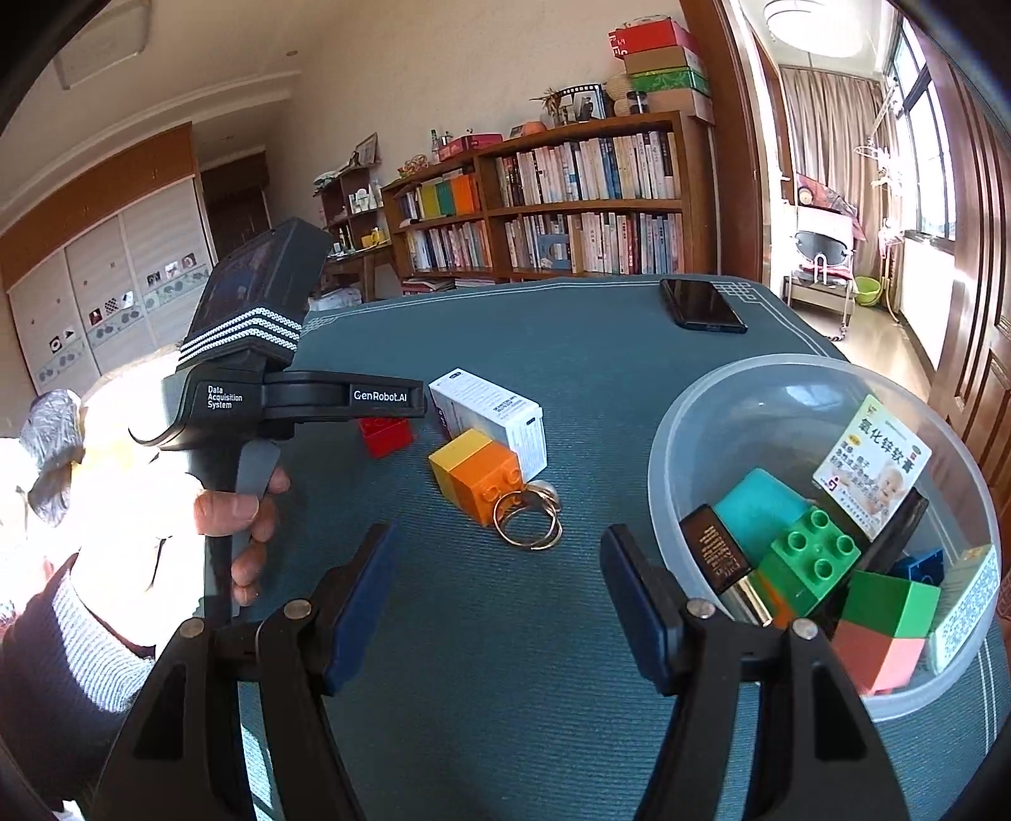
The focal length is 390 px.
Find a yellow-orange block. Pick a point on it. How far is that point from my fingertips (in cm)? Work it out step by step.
Where the fingertips would meet: pixel (501, 539), depth ~ 12.9 cm
Yellow-orange block: pixel (486, 474), depth ~ 18.8 cm
Forward = object depth - fingertip depth = 18.8 - 12.9 = 5.9 cm
Right of the fingertips ~ -0.7 cm
Down from the fingertips ~ -1.6 cm
Straight-line distance = sqrt(forward**2 + right**2 + down**2) = sqrt(5.9**2 + (-0.7)**2 + (-1.6)**2) = 6.2 cm
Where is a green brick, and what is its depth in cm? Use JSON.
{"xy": [805, 563], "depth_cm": 10.2}
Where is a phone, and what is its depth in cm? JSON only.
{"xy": [696, 306], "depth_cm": 37.5}
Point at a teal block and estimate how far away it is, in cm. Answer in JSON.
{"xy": [759, 508], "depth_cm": 14.6}
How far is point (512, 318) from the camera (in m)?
0.437
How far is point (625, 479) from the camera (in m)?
0.205
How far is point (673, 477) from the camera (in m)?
0.159
